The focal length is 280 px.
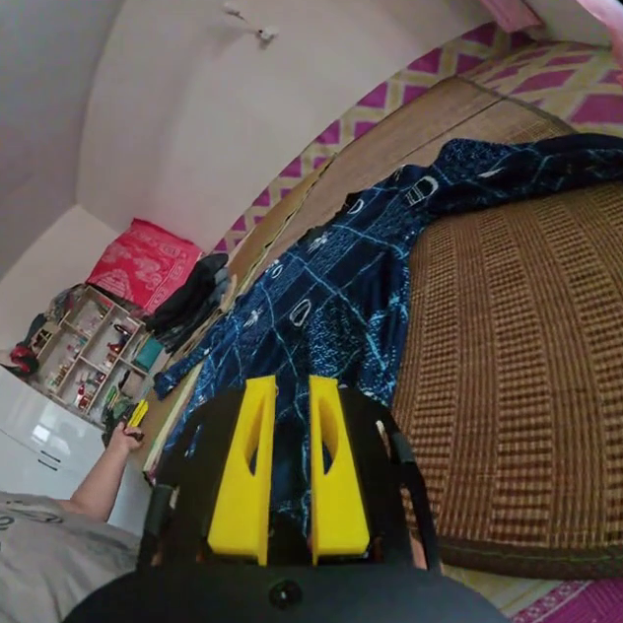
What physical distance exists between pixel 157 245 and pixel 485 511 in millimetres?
3774

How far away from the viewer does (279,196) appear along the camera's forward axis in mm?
2507

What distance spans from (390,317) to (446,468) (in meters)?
0.208

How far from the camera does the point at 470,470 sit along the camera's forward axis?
18.7 centimetres

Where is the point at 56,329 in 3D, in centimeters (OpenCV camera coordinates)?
(-285.7, 2.1, 237.7)

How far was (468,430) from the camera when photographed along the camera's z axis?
215mm

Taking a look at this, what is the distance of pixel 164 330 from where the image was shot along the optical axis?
109.4 cm

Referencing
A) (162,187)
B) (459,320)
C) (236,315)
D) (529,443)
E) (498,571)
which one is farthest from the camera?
(162,187)

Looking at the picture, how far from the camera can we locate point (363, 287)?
0.457 metres

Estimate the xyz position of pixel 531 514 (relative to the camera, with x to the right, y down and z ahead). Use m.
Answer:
(0.165, 0.131, 0.128)

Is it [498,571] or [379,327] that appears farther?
[379,327]

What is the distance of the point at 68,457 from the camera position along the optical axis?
1791 millimetres

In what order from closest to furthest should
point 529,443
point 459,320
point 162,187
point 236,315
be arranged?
point 529,443 < point 459,320 < point 236,315 < point 162,187

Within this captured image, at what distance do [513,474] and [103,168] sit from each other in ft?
13.013

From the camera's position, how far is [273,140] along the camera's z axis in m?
2.155

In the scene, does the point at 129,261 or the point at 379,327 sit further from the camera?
the point at 129,261

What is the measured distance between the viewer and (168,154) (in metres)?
2.406

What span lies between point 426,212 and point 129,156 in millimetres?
3245

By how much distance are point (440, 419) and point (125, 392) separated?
351.8 centimetres

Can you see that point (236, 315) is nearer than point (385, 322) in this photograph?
No

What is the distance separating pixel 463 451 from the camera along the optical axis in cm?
20.4

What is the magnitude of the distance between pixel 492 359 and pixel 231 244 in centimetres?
325.9

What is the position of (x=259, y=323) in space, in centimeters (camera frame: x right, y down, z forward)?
(-14.4, 3.1, 77.5)
